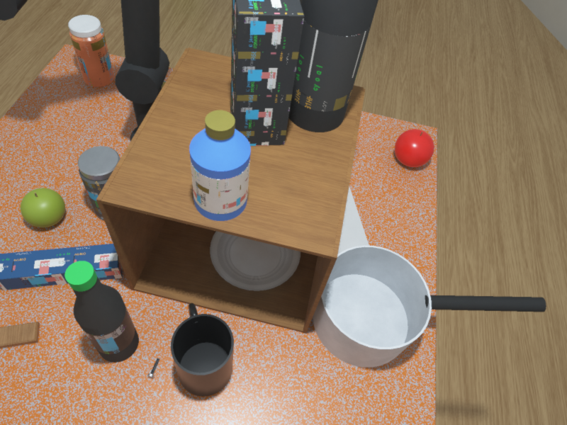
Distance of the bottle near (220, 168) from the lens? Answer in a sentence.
The picture puts the bottle near (220, 168) at a depth of 464 mm.

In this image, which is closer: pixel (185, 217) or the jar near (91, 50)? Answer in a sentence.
Comparing pixel (185, 217) with the jar near (91, 50), the nearer to the camera is pixel (185, 217).

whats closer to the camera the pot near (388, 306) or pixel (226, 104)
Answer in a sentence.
Between the pot near (388, 306) and pixel (226, 104), the one that comes first in depth is pixel (226, 104).

